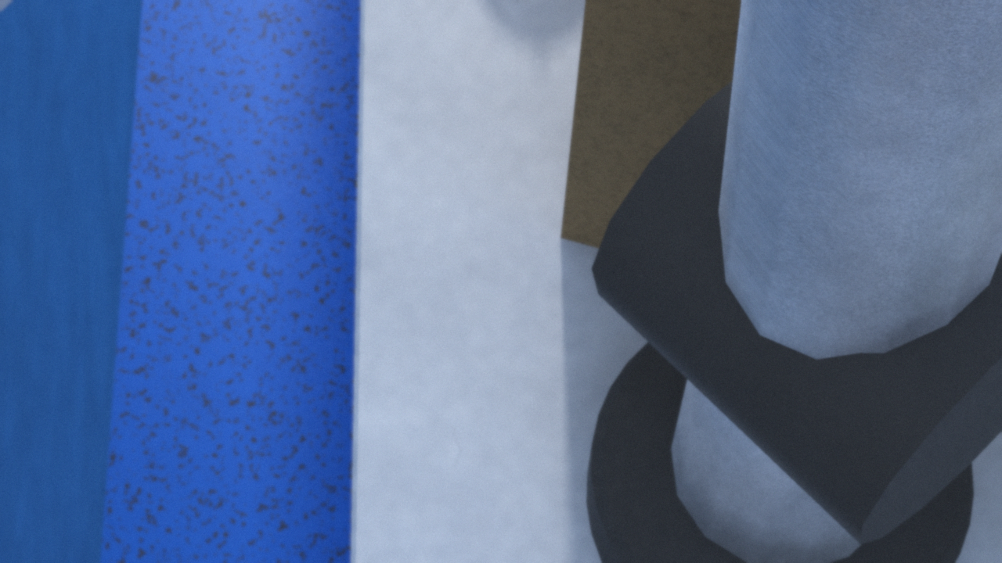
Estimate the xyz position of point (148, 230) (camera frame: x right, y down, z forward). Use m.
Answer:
(-0.269, -0.039, 1.696)

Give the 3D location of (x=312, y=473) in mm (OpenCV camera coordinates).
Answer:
(-136, 139, 1604)

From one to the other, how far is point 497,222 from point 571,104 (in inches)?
2.57

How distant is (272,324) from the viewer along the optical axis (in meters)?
1.661

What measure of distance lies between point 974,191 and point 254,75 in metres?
1.261

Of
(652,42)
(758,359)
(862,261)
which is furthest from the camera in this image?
(652,42)

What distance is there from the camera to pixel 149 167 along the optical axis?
1.723m

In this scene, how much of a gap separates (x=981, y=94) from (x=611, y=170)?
34.4 centimetres

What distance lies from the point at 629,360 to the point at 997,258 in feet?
0.777

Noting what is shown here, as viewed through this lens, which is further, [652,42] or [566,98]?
[566,98]

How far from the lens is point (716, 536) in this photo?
793 mm

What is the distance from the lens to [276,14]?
179.5cm

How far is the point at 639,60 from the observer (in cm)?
77.5

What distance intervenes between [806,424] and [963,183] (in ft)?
0.424

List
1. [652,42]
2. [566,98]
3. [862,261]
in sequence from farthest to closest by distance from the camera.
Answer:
[566,98], [652,42], [862,261]

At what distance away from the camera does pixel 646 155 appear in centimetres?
82.6

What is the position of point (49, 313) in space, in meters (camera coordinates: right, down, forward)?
(-0.276, 0.020, 1.358)

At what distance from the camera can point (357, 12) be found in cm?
179.8

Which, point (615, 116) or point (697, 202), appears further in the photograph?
point (615, 116)

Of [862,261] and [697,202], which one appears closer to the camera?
[862,261]

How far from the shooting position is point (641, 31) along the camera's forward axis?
76.0cm

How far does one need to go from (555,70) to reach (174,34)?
2.952 ft

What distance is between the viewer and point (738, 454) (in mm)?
732
